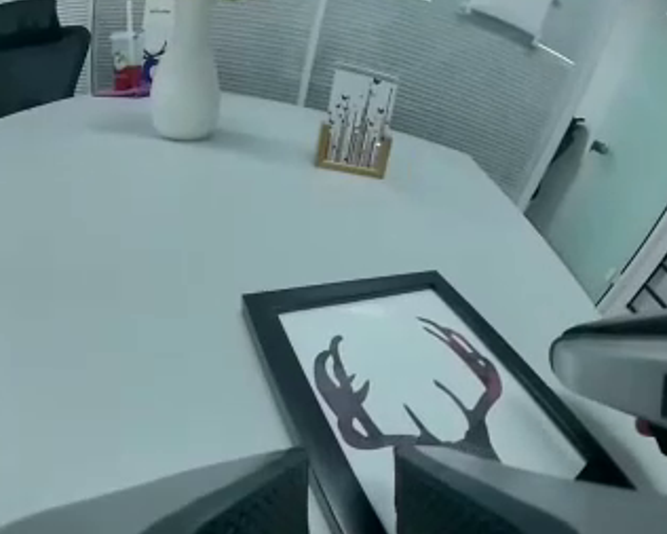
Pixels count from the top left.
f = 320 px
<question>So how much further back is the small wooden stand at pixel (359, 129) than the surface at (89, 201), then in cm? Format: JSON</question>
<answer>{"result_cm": 17.8}</answer>
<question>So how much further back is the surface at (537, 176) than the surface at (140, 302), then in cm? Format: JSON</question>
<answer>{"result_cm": 114.1}</answer>
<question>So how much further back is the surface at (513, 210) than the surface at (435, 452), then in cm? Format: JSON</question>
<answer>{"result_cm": 41.9}</answer>
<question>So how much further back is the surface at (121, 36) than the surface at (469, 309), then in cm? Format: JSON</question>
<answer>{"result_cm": 37.0}</answer>
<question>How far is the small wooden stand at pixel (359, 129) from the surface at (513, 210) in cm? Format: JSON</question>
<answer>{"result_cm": 30.8}</answer>
